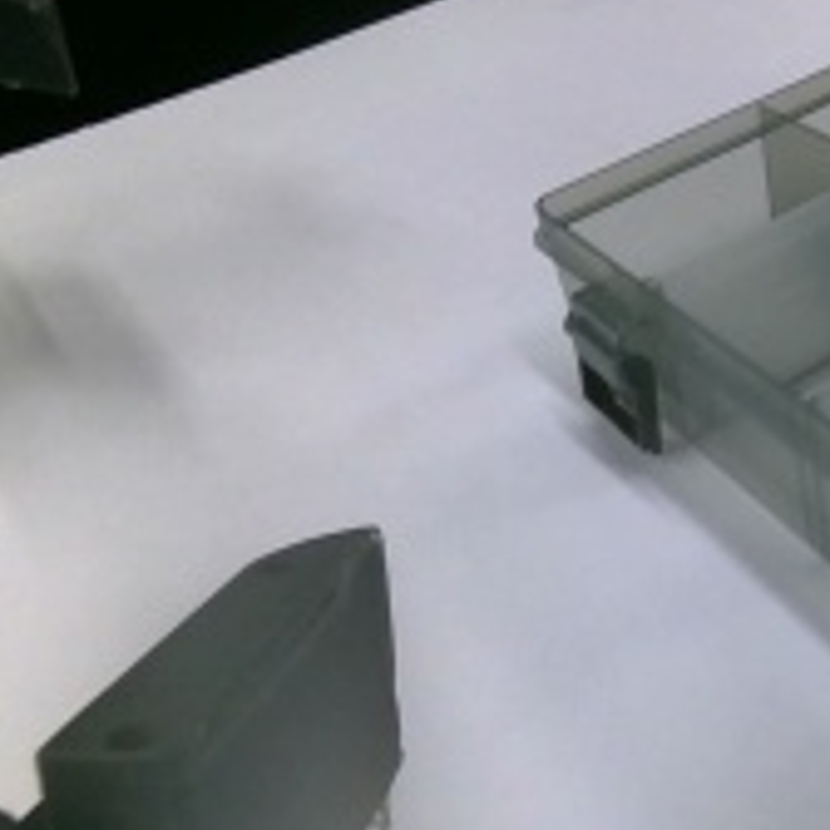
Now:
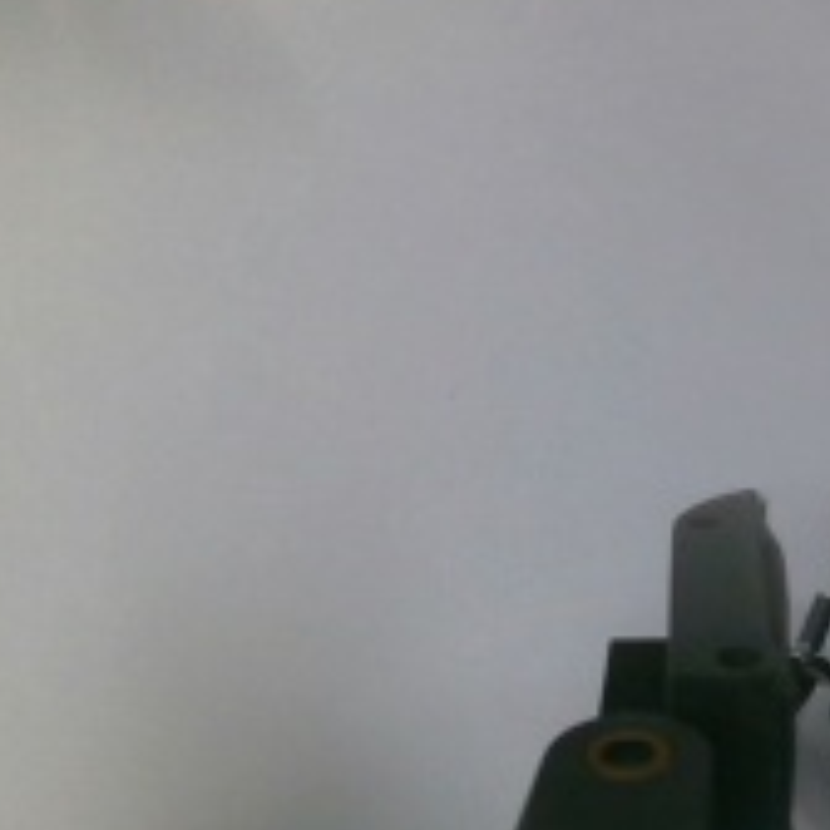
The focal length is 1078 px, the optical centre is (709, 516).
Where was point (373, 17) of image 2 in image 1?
[77, 645]
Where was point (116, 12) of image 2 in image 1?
out of view
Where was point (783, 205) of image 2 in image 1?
out of view
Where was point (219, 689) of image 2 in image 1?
out of view
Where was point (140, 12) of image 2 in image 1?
out of view
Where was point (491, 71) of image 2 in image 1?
hidden
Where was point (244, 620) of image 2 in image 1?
out of view
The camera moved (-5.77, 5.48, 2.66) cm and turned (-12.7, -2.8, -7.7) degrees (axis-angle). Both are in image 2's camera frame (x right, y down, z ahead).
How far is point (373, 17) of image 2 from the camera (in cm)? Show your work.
In image 1: (77, 645)
Lens distortion: small
Corrected for the turn = (77, 645) rotated by (12.7, 2.8, 7.7) degrees = (147, 325)
Parallax in y = 325 - 17 = 308 px
Pixels from centre = 325 - 516 = -191 px
Depth = (focal length × move down - pixels from centre × move ahead) / parallax = (1078 × 5.48 - (-191) × 2.66) / 308 = (5907.44 - (-508.06)) / 308 = 6415.5 / 308 = 20.8 cm
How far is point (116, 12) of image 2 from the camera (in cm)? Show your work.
In image 1: out of view, so can't triangulate
Depth by eye ≈ 21.7 cm
